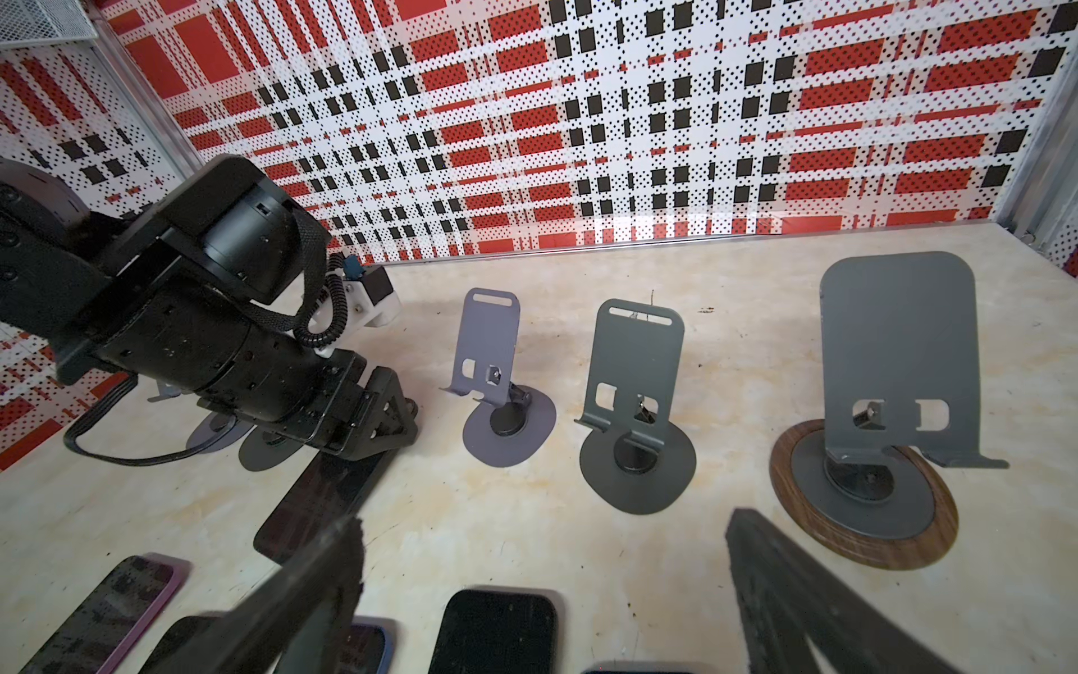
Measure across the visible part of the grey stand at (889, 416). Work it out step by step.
True size: about 15.1 cm
Edge pixels: (860, 257), (912, 536)
Size in the image = sqrt((912 - 860)^2 + (536 - 257)^2) = 284 px
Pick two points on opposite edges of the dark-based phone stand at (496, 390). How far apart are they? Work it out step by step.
True size: about 13.6 cm
Edge pixels: (465, 298), (521, 462)
Size in the image = sqrt((521 - 465)^2 + (462 - 298)^2) = 173 px
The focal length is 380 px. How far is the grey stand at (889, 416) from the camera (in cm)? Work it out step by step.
Depth = focal length * true size / size in the image = 380 * 15.1 / 284 = 20.2 cm
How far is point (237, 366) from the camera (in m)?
0.231
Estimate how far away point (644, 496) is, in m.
0.267
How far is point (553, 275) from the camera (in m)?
0.528
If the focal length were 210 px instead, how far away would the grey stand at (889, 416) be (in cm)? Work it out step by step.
Depth = focal length * true size / size in the image = 210 * 15.1 / 284 = 11.2 cm
